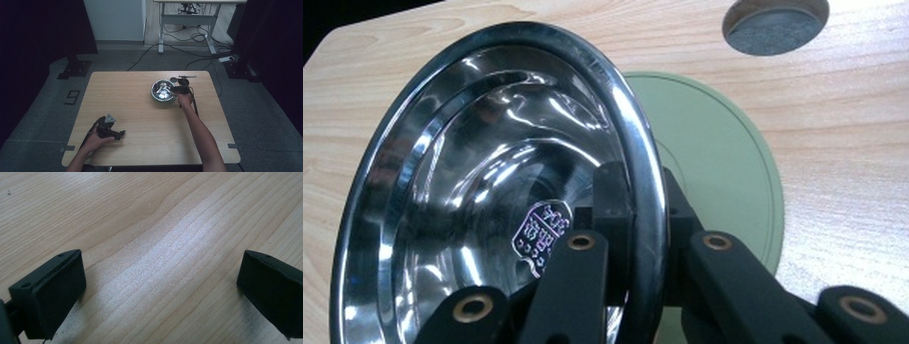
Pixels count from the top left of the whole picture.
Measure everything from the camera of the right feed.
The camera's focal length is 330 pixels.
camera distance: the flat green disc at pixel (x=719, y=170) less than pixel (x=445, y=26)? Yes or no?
yes

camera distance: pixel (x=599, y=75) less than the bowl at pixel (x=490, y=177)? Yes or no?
yes

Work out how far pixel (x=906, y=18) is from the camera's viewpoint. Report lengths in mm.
145 millimetres

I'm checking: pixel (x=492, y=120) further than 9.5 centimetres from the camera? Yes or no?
yes

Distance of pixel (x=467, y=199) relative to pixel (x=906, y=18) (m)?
0.208 metres

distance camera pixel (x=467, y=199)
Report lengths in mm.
148 millimetres

